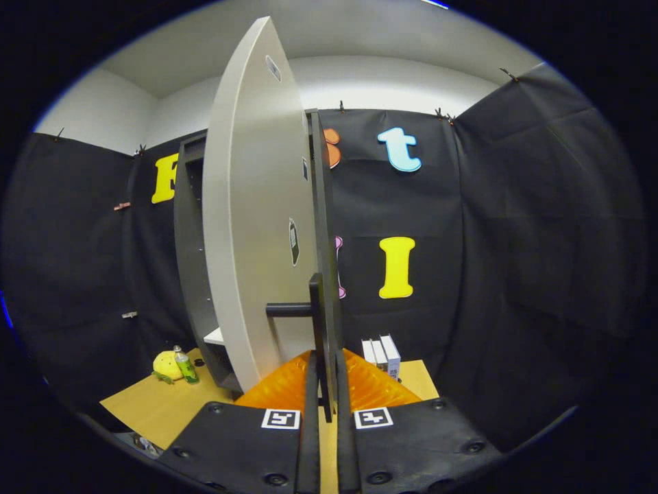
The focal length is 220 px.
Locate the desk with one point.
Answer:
(157, 405)

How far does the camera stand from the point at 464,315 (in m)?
0.943

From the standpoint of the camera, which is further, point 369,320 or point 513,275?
point 369,320

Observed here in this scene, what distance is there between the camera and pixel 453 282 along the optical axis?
980 millimetres

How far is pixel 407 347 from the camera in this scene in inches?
39.50

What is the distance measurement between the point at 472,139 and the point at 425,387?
127.3cm

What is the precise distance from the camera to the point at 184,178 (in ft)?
1.701

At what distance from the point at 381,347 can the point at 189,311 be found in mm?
569

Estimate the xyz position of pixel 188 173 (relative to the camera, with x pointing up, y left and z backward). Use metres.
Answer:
(0.251, 0.411, -0.534)

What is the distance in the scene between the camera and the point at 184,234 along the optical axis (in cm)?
52.7

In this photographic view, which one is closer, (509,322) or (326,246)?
(326,246)

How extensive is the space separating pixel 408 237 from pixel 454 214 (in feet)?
0.930

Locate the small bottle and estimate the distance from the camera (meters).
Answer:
(184, 366), 0.605 meters

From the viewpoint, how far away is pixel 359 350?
0.997 meters

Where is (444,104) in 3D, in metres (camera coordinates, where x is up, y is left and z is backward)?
(0.984, -0.686, -0.941)

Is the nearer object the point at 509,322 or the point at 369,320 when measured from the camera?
the point at 509,322

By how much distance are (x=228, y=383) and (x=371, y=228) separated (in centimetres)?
88.4

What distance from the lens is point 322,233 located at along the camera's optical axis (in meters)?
0.450

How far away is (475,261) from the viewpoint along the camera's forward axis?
0.906 meters
